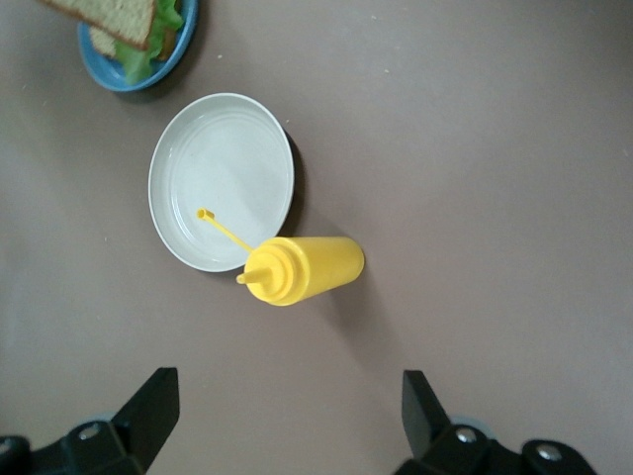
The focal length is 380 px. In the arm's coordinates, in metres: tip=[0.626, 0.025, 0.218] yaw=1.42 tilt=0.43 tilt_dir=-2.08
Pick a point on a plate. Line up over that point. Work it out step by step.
Plate: at (223, 155)
Where the gripper would land: (397, 307)
Error right in the picture ≈ -0.195 m
Error up in the picture ≈ 0.166 m
Picture right, in the arm's axes = (cos(yaw), sin(yaw)) = (cos(1.42), sin(1.42)) = (0.150, 0.989)
Picture up, in the arm's axes = (-sin(yaw), cos(yaw)) = (-0.989, 0.150)
Move = error right × picture right + error up × picture up = -0.195 × (0.150, 0.989) + 0.166 × (-0.989, 0.150) = (-0.193, -0.168) m
New position = tip + move = (0.626, 0.025) + (-0.193, -0.168) = (0.433, -0.143) m
Distance to move = √((-0.193)² + (-0.168)²) = 0.256 m
Lined up before the move (within 0.02 m)? 0.256 ≥ 0.02, so no
